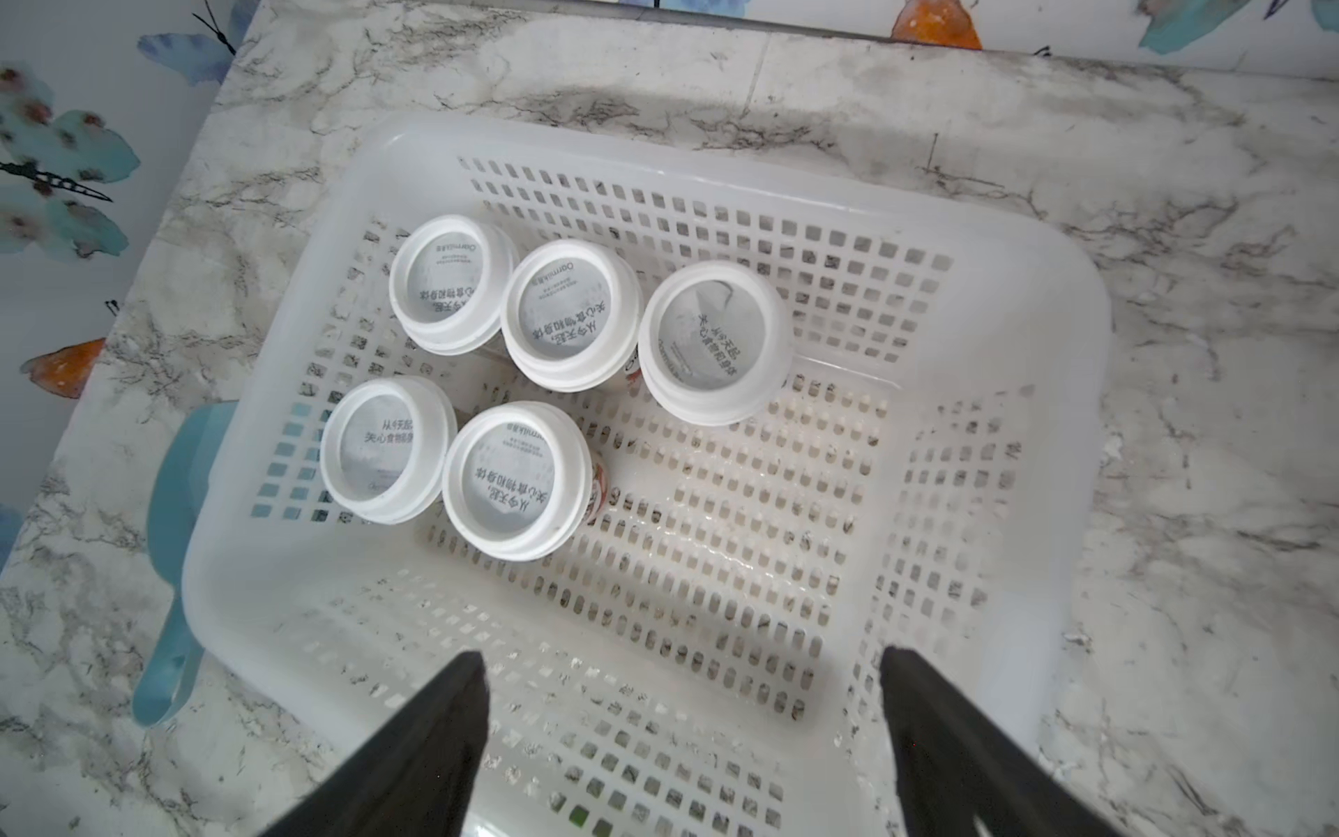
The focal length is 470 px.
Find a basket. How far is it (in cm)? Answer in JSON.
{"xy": [806, 536], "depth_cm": 26.2}
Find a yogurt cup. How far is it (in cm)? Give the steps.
Position in the image: (713, 341)
Opposite edges: (705, 262), (725, 424)
Apparent span = sqrt((725 - 705)**2 + (424 - 262)**2) = 163 px
Real span ~ 6.9 cm
Depth = focal length * real span / apparent span = 470 * 6.9 / 163 = 19.9 cm
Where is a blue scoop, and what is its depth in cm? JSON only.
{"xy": [164, 687], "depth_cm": 29.3}
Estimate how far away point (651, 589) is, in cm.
27.2
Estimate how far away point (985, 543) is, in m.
0.17
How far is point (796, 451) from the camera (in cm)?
27.2
